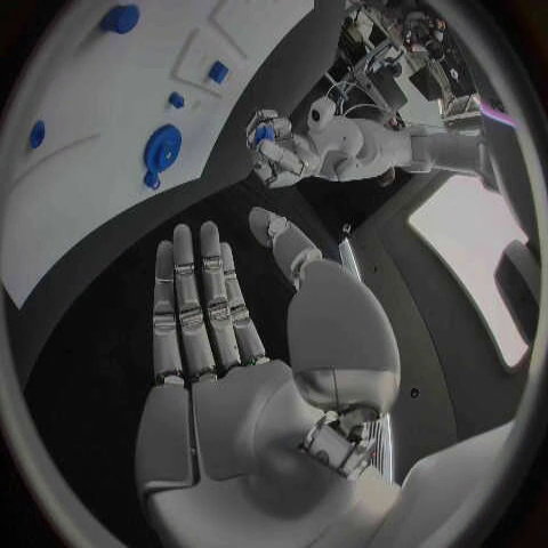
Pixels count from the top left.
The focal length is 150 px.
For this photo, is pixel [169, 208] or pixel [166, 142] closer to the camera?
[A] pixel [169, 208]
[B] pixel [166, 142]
[B] pixel [166, 142]
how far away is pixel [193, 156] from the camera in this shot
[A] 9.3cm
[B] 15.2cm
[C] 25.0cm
[C] 25.0cm
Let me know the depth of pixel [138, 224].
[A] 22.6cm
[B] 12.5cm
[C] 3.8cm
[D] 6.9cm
[A] 22.6cm
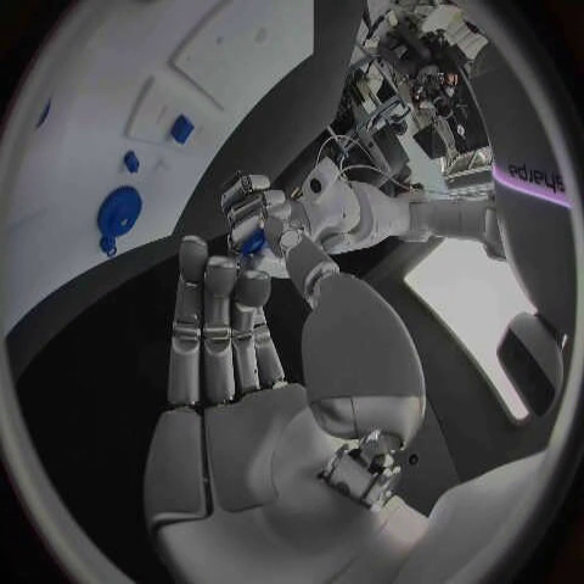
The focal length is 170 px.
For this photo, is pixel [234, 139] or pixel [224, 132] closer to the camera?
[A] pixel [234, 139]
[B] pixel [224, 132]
[B] pixel [224, 132]
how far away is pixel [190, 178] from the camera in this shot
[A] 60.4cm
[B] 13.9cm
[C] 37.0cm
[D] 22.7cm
[D] 22.7cm
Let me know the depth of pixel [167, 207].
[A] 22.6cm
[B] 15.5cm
[A] 22.6cm
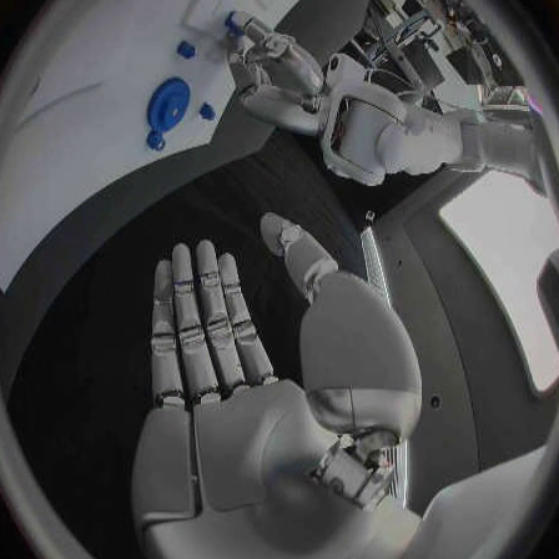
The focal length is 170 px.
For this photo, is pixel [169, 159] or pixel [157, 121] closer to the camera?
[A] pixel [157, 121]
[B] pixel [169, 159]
[A] pixel [157, 121]
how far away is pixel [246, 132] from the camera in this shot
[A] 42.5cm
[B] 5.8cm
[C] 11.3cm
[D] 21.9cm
[A] 42.5cm
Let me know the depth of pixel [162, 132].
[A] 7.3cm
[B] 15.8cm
[B] 15.8cm
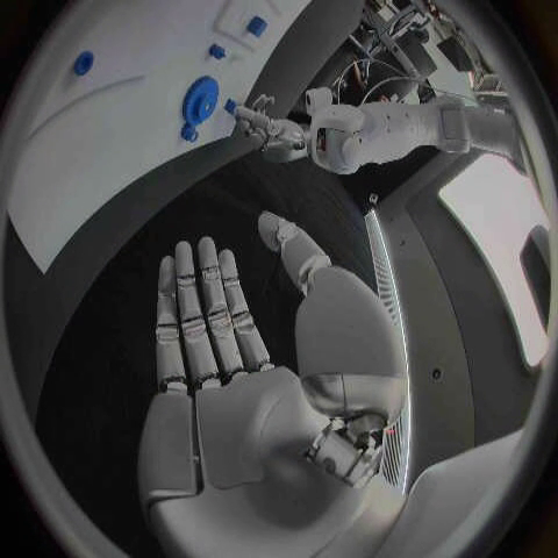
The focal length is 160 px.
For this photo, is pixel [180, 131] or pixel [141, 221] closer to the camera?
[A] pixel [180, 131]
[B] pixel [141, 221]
[A] pixel [180, 131]
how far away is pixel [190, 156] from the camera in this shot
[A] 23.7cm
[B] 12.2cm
[A] 23.7cm
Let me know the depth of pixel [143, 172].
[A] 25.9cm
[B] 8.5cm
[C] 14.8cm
[C] 14.8cm
